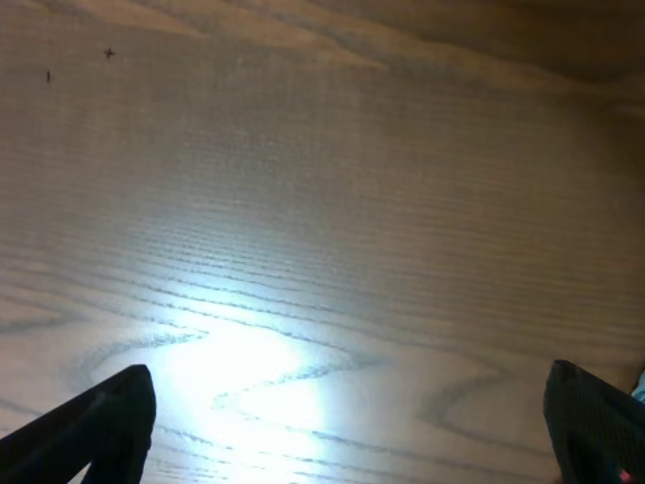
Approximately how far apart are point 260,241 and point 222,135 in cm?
6.7

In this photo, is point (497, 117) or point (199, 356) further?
point (199, 356)

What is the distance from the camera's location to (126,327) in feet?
0.931

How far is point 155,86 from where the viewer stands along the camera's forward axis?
0.847 feet

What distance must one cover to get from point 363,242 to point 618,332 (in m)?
0.181

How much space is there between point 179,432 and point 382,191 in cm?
20.8

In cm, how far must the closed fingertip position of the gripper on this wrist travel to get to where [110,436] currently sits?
4.6

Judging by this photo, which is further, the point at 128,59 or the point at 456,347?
the point at 456,347

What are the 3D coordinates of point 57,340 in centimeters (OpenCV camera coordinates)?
(-16.9, 6.3, 28.6)

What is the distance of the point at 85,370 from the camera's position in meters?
0.289

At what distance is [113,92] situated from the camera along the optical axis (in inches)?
10.21

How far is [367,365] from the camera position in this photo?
284mm

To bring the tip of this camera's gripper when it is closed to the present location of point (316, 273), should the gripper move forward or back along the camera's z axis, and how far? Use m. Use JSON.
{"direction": "forward", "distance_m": 0.180}

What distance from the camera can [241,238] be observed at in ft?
0.894

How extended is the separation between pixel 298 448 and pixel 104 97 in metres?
0.253

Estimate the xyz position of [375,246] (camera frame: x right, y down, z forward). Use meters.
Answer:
(0.033, 0.003, 0.271)

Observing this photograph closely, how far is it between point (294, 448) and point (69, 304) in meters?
0.173

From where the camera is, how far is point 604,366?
0.922 ft

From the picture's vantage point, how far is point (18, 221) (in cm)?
27.4

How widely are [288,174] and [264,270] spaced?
0.062 metres

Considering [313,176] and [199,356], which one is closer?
[313,176]

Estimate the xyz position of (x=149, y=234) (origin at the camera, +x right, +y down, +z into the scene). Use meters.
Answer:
(-0.106, -0.005, 0.273)

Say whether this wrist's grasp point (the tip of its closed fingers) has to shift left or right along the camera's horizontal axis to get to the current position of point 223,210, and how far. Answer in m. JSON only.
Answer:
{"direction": "left", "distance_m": 0.065}

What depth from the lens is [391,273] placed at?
274 mm

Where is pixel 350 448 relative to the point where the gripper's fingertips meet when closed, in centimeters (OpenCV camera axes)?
(1.4, 10.6, 20.0)
